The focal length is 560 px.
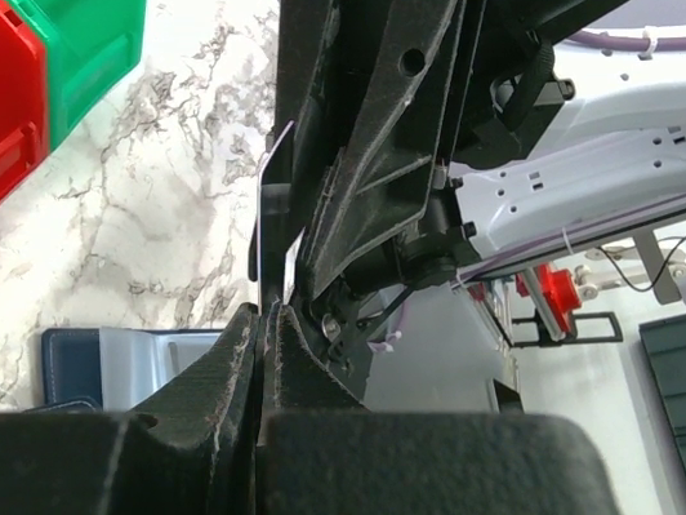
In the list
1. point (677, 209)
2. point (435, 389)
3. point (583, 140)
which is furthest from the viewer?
point (677, 209)

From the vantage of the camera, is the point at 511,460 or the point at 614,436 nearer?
the point at 511,460

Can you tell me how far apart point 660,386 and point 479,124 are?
2.685 metres

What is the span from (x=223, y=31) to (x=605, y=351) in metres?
2.682

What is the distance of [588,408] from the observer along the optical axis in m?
2.655

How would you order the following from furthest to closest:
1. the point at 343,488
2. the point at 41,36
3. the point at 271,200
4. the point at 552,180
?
1. the point at 552,180
2. the point at 41,36
3. the point at 271,200
4. the point at 343,488

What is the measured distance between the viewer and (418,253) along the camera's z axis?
1.707ft

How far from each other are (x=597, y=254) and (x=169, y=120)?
1.296m

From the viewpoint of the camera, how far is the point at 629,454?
8.159ft

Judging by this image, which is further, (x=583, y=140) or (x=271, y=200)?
(x=583, y=140)

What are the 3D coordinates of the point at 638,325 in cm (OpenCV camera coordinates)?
(138.7, 32.0, 275.8)

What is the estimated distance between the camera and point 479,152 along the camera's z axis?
1.077 ft

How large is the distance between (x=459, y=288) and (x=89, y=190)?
0.704 metres

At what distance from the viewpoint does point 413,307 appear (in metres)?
0.743

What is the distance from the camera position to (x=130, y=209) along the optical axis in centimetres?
36.3

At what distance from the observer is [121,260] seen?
13.57 inches

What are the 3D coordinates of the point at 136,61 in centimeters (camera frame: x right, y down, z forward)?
(-13.7, -13.0, 35.6)

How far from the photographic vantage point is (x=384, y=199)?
21.8 cm

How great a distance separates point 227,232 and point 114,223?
4.55 inches

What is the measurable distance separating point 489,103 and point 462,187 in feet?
0.678

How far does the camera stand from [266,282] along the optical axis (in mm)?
171

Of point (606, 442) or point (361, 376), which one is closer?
point (361, 376)

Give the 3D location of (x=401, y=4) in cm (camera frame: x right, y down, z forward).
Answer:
(1.9, -8.2, 18.0)
